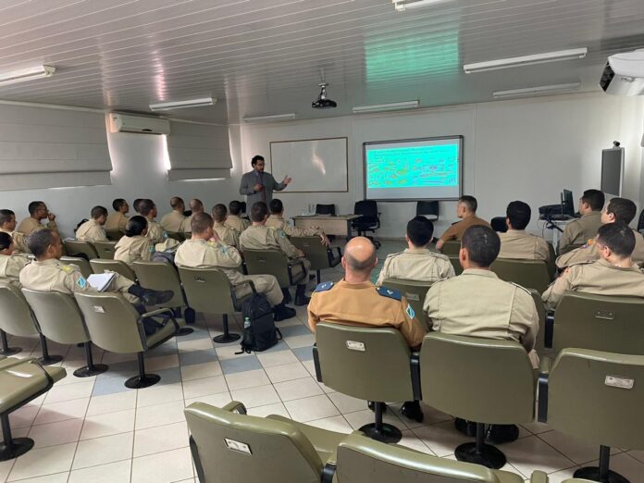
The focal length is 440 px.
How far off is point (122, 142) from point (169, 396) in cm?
617

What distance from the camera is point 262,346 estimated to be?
3969 millimetres

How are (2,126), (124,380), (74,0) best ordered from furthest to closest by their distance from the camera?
(2,126), (124,380), (74,0)

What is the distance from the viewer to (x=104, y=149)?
754 cm

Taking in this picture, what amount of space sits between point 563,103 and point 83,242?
8.04 m

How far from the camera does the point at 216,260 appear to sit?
13.0ft

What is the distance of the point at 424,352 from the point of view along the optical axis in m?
2.04

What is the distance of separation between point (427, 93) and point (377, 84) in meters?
1.42

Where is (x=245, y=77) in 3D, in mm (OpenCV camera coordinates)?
(-936, -2014, 5355)

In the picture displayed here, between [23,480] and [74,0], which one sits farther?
[74,0]

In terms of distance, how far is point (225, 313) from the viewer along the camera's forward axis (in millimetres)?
3959

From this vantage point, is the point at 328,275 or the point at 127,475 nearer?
the point at 127,475

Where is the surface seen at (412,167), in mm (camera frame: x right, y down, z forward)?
(1914, -1580, 9266)

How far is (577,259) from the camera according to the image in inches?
131

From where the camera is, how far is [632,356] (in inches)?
66.1

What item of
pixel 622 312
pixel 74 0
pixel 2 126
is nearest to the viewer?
pixel 622 312

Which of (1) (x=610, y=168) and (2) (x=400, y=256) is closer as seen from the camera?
(2) (x=400, y=256)

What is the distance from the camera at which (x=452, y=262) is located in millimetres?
3965

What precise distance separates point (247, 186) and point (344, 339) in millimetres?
5646

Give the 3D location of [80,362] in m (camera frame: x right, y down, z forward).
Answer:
(-2.13, 1.07, 3.87)

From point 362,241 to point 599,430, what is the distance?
1.33 meters

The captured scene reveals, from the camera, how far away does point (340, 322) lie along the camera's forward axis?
224cm

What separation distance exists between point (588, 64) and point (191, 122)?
7.32m
